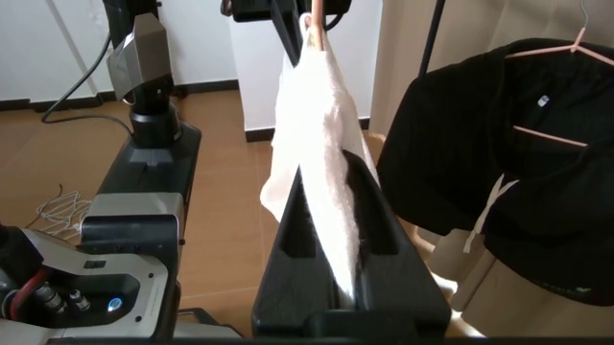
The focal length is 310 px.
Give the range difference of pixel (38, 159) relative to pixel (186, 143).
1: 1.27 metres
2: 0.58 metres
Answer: 1
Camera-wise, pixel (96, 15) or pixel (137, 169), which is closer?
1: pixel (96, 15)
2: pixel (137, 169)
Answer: 2
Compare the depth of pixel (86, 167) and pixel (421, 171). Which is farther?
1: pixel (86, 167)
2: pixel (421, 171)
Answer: 1
